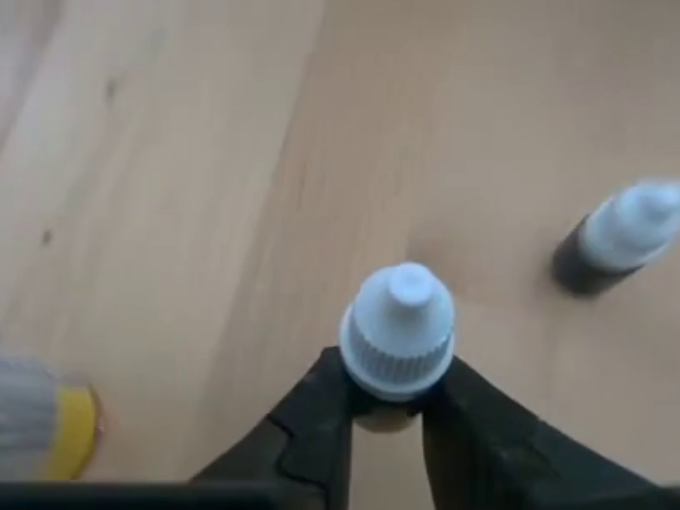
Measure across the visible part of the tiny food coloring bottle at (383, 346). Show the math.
Physical span ≈ 1.7 cm
Opposite edges: (342, 346), (452, 346)
Span in the image = 452 - 342 = 110 px
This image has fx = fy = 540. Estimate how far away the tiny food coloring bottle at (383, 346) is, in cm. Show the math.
Depth = focal length · physical span / span in the image = 540 · 1.7 / 110 = 8.3 cm
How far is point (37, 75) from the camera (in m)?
0.193
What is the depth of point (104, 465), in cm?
15.3
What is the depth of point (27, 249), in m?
0.174
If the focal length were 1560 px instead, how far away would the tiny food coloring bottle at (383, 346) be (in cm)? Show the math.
Depth = focal length · physical span / span in the image = 1560 · 1.7 / 110 = 24.1 cm
